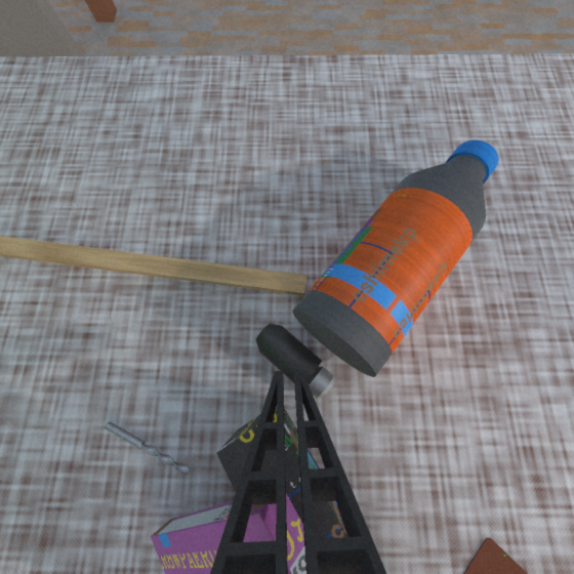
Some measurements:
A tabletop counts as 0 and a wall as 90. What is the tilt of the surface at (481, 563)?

0°

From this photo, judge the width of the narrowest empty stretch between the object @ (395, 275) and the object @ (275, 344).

0.4 in

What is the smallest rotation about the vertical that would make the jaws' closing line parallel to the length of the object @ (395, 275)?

48°

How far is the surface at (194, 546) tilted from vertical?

46°

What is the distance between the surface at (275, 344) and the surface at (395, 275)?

3.2 in

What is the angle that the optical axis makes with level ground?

73°

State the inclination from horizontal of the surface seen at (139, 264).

0°

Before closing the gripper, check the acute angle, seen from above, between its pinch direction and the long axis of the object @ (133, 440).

28°

